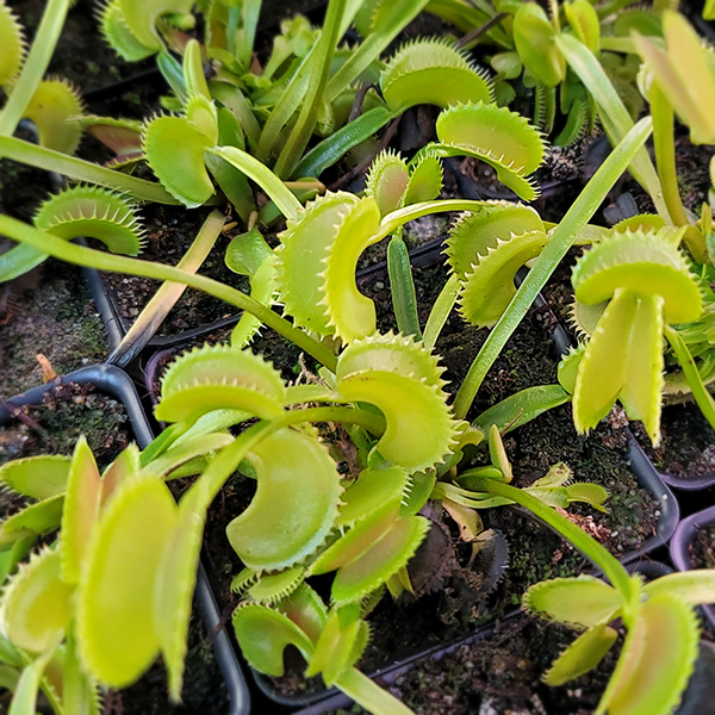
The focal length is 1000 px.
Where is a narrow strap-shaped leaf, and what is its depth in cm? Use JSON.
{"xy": [611, 111], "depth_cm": 19.8}
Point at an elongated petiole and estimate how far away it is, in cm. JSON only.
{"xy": [549, 260], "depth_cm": 17.6}
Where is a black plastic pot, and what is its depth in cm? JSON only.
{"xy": [452, 647], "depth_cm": 17.2}
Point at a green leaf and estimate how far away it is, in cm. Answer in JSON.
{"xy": [124, 582], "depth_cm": 13.3}
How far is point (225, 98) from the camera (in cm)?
22.5
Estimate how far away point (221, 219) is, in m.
0.220
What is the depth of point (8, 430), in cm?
19.4
